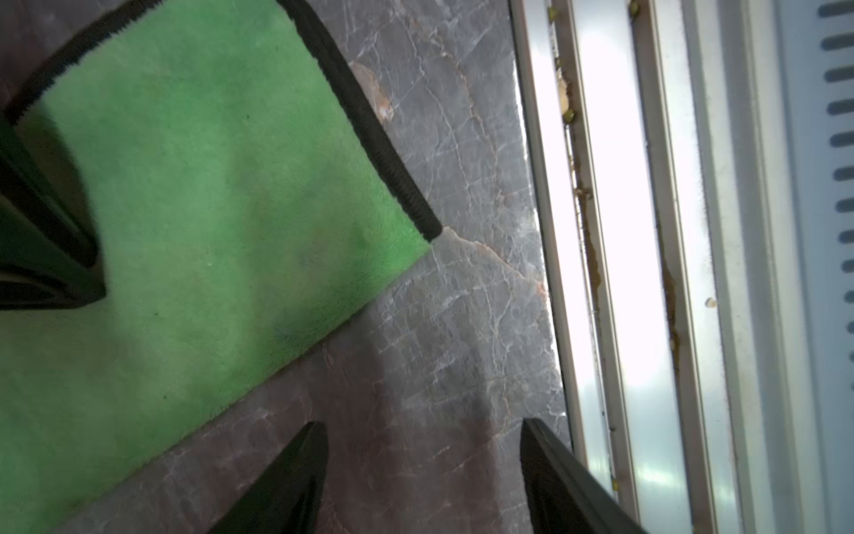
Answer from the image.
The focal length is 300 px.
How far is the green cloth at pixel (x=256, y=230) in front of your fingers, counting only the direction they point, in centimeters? I'd say 6.3 centimeters.
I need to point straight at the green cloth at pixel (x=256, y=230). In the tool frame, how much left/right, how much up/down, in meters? Move 0.075 meters left and 0.041 meters up.
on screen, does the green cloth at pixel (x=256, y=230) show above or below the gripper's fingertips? The green cloth at pixel (x=256, y=230) appears above the gripper's fingertips in the photo.
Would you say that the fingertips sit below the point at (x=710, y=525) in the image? No.
